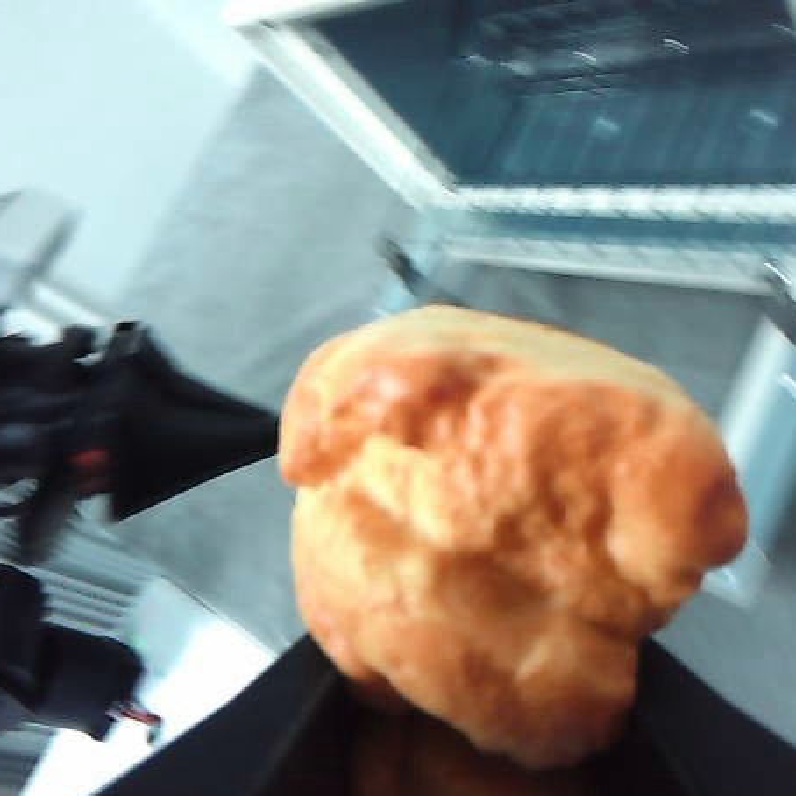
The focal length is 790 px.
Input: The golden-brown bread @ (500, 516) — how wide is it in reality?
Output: About 0.048 meters
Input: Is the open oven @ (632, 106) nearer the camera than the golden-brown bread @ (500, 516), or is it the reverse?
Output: The golden-brown bread
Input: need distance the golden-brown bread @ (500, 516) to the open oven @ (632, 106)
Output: About 0.459 meters
